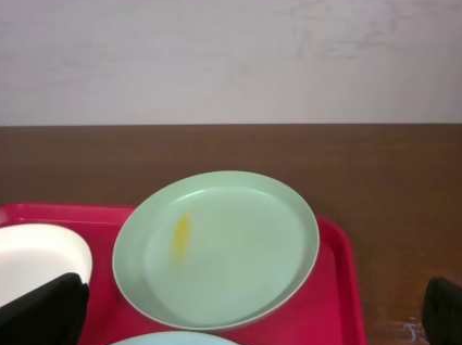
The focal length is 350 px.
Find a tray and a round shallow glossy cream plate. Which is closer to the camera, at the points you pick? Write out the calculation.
Tray: pixel (312, 331), depth ≈ 26.9 cm
Round shallow glossy cream plate: pixel (215, 252), depth ≈ 33.8 cm
Depths: 26.9 < 33.8
Answer: tray
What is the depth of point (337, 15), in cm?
53.4
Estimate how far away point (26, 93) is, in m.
0.655
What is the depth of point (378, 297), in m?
0.296
